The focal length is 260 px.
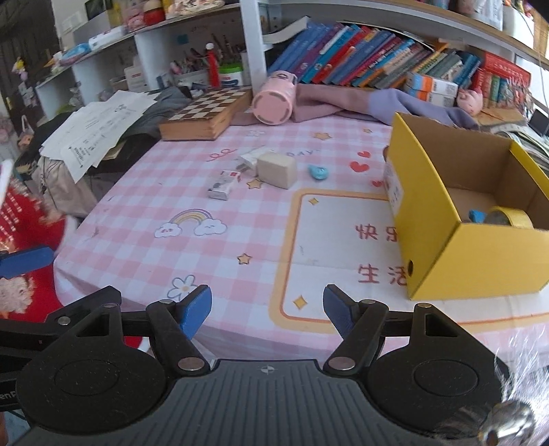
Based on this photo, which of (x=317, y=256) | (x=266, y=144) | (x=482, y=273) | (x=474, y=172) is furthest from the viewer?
(x=266, y=144)

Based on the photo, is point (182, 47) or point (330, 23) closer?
point (330, 23)

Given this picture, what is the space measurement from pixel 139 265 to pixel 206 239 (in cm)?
9.7

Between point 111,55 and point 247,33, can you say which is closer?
point 247,33

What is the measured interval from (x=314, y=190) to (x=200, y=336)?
253mm

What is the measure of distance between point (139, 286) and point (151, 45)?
0.85 meters

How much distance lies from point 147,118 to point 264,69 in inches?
13.00

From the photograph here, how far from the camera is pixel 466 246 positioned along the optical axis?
164mm

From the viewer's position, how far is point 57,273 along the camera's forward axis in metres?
0.33

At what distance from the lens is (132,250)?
32.5 centimetres

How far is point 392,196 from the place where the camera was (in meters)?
0.32

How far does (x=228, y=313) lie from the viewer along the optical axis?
25.2 centimetres

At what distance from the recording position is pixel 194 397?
43mm

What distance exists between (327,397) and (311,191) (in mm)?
346

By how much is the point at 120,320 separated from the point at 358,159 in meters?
0.44

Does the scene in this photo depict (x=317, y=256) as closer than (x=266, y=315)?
No

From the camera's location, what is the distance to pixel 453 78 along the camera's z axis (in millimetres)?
497

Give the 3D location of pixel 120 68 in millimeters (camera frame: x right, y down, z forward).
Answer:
(-698, -773, 903)

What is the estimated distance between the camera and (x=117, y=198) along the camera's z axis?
417mm

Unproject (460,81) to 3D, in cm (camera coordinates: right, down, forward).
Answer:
(57.0, -43.3, 49.0)

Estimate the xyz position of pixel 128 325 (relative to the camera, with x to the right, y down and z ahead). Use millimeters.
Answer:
(-51, 36, 81)

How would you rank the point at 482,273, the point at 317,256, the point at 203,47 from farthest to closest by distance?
the point at 203,47
the point at 317,256
the point at 482,273

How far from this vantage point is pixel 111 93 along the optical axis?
0.89 m
